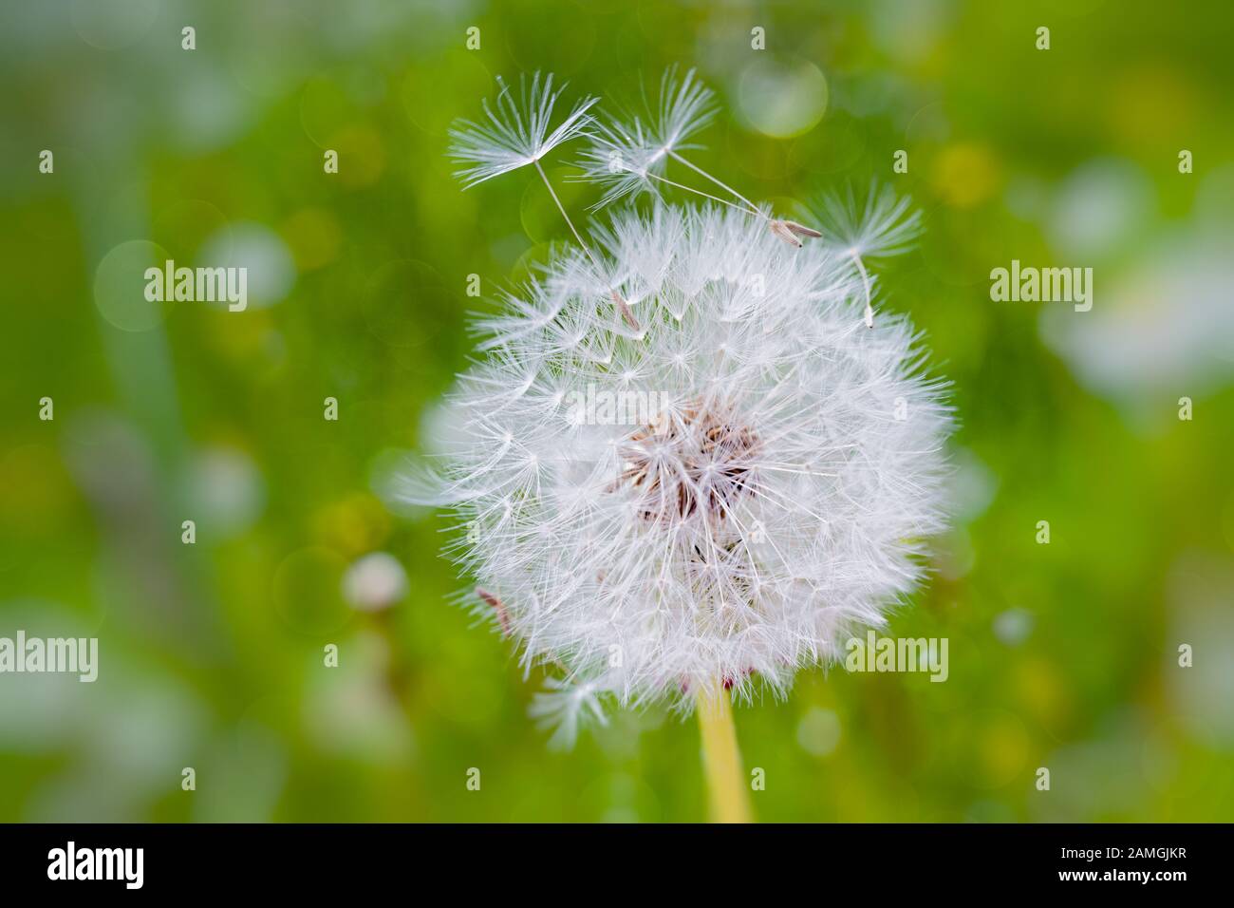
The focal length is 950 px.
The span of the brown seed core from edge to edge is 1.1 centimeters.
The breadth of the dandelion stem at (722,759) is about 0.3 centimeters.
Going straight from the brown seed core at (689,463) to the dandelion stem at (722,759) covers 2.9 centimeters.
